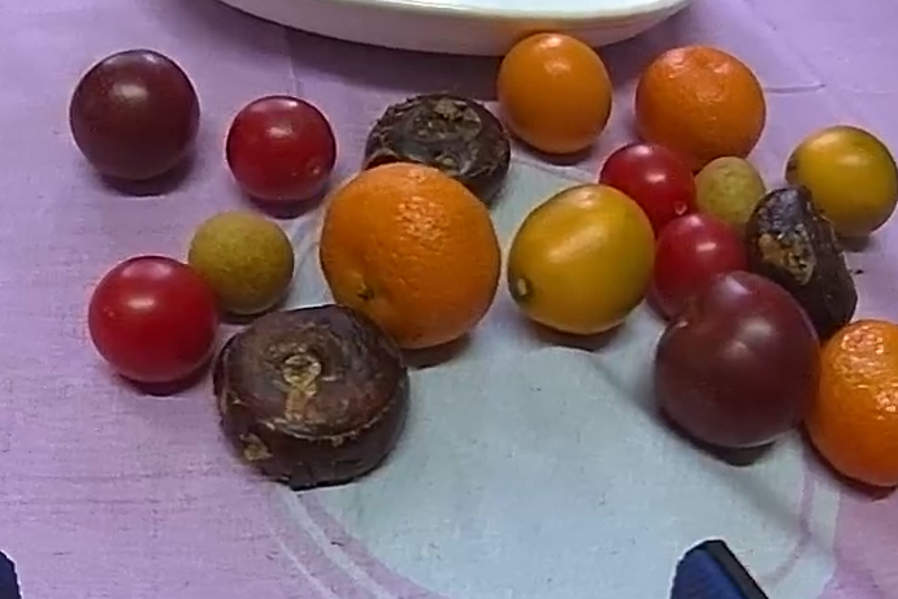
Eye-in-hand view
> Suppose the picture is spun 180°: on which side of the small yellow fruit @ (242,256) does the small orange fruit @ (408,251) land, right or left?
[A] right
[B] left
[B] left
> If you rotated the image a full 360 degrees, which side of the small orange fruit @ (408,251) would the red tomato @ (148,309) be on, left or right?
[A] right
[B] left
[B] left
